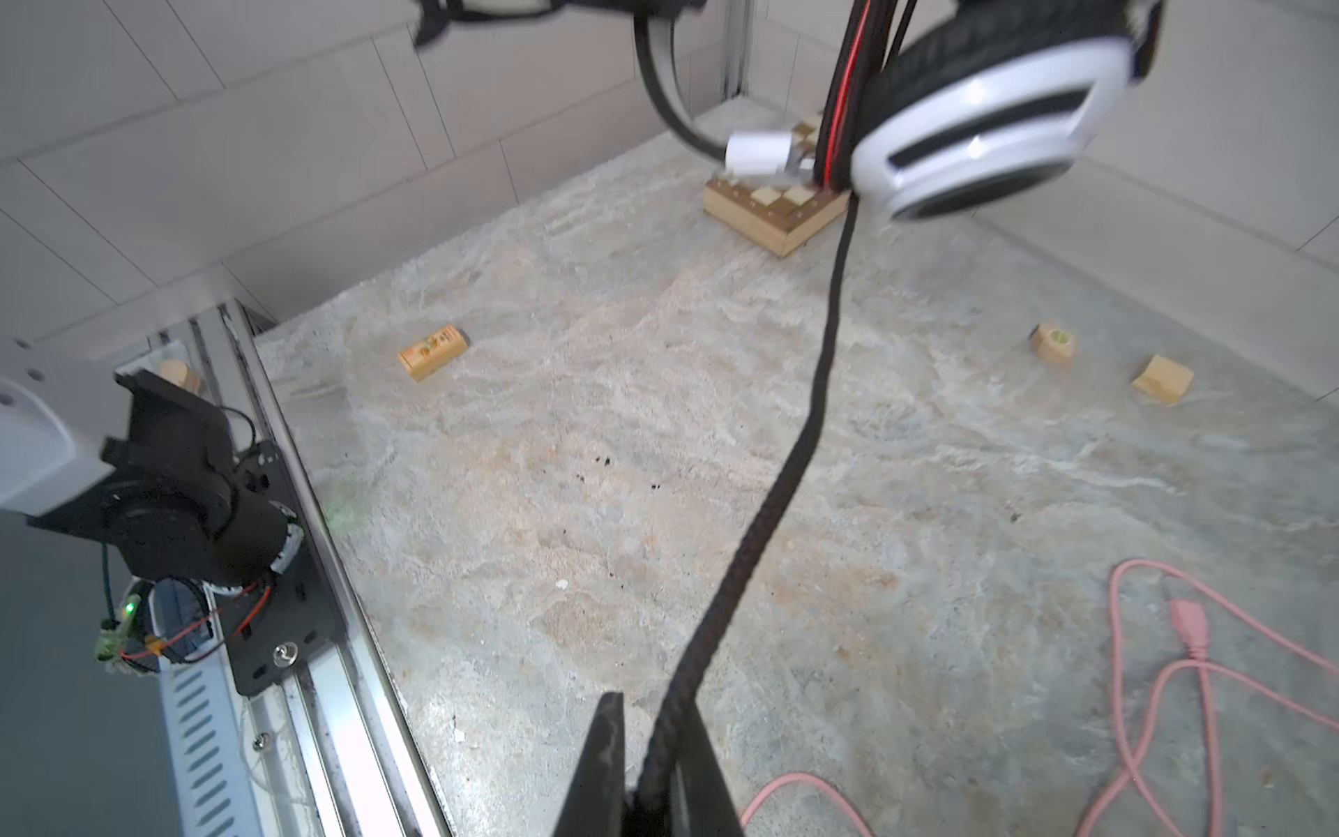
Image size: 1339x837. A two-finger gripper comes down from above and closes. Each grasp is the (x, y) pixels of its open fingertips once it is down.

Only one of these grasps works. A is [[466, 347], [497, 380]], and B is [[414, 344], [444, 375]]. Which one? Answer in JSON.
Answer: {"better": "B", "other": "finger_hits_object"}

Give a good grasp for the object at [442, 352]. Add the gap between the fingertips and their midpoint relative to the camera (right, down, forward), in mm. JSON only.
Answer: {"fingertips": [[395, 371], [476, 335]], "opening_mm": 82, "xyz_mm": [-208, -90, 469]}

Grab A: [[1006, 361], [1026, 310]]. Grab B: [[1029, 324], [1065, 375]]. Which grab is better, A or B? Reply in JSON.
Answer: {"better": "B", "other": "misses"}

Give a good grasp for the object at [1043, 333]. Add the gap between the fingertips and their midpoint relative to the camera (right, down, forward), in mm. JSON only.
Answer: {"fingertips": [[1035, 375], [1059, 324]], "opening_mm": 73, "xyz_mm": [371, -87, 433]}

